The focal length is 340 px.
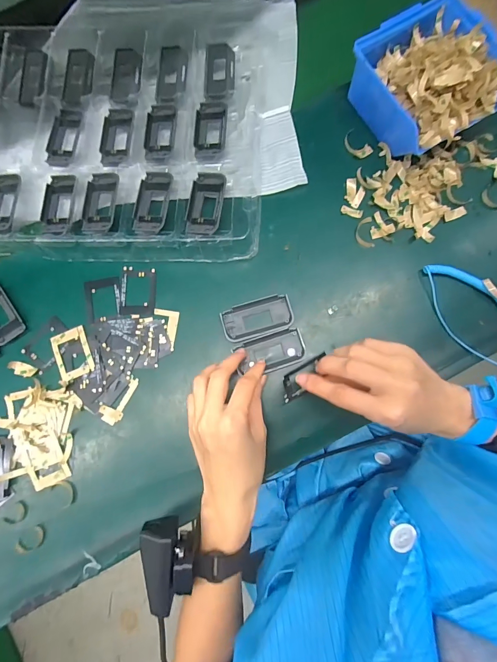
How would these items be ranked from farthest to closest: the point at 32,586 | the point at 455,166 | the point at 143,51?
the point at 143,51 → the point at 455,166 → the point at 32,586

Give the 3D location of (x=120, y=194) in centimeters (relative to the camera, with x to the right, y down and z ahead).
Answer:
(-14.6, -15.6, 38.5)

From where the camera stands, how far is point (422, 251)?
0.377 metres

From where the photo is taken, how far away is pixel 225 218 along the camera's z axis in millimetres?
359

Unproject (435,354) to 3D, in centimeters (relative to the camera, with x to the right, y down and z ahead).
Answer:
(20.0, 2.5, 36.0)

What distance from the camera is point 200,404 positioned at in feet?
1.022

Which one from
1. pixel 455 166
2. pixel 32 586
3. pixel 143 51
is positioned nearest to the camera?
pixel 32 586

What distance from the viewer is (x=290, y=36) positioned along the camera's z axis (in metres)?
0.425

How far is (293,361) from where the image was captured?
0.360 meters

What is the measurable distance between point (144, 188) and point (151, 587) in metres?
0.392

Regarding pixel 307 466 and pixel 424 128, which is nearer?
pixel 424 128

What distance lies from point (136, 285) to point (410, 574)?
0.349 meters

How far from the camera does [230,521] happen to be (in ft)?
0.962

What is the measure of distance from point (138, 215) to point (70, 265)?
99mm

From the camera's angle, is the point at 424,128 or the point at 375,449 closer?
the point at 424,128

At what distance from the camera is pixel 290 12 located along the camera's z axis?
0.425m

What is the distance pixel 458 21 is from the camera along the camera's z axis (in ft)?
1.154

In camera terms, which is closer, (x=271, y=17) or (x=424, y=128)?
(x=424, y=128)

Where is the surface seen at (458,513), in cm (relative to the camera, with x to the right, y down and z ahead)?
(14.9, 13.0, 24.0)

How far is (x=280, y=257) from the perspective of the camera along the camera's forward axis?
383 mm

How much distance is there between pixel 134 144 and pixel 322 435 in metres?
0.395

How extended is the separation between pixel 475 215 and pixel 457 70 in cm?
14.5

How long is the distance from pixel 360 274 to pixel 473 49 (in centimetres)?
25.1
